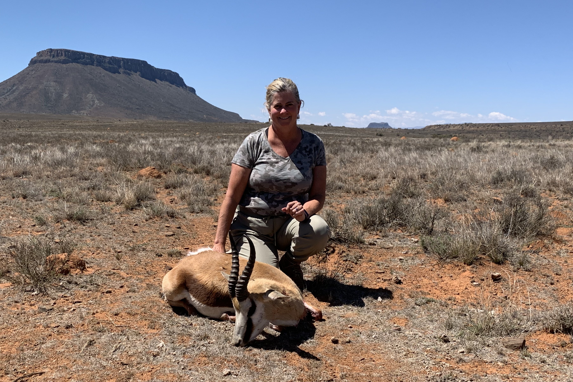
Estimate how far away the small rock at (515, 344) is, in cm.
331.4
